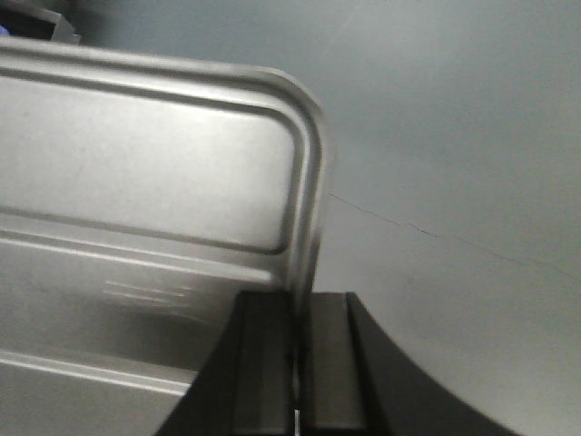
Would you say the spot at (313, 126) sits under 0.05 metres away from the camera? no
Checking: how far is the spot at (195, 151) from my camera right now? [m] 0.121 metres
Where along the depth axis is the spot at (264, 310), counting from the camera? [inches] 4.0 inches
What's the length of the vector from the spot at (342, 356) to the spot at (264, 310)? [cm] 2.1 centimetres
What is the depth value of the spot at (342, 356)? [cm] 9.0 centimetres
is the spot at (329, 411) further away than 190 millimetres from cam no
